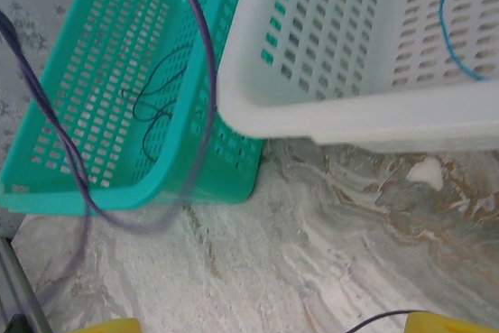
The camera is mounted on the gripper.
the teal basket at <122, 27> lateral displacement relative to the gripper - Left by 17.2 cm
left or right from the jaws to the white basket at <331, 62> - Right
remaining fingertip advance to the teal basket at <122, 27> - 38.7 cm
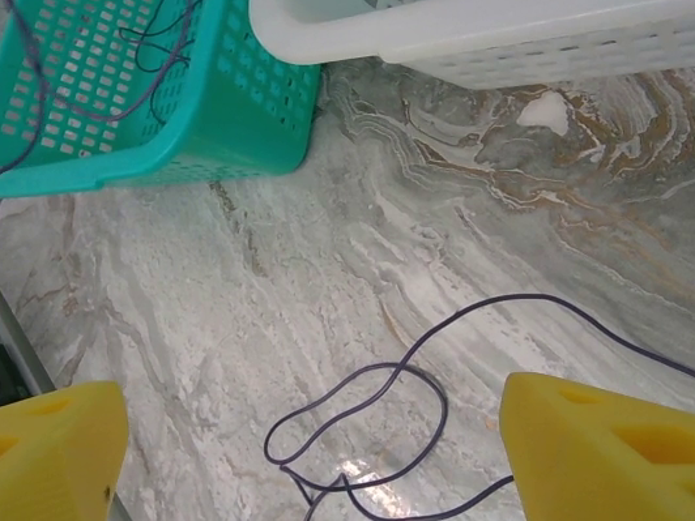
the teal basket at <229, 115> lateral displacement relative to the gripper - Left by 3.4 cm
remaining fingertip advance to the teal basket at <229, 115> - 14.8 cm
